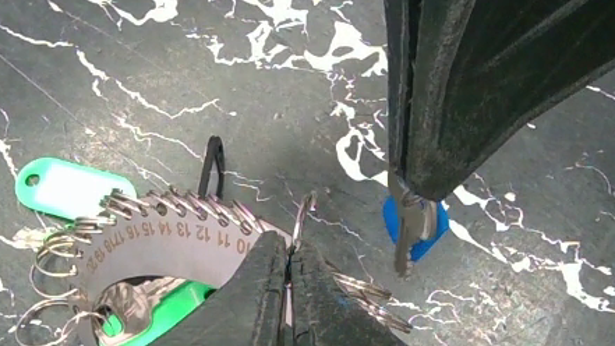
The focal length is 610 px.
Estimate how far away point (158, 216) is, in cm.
18.2
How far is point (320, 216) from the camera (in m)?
0.242
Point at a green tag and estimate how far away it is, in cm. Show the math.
Position in the image: (63, 187)
Edges: (67, 219), (82, 166)
Span in pixels = √((82 - 67)² + (219 - 166)²) = 55 px
Actual span ≈ 2.2 cm
Depth = focal length · actual span / span in pixels = 610 · 2.2 / 55 = 24.4 cm
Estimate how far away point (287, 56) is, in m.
0.264
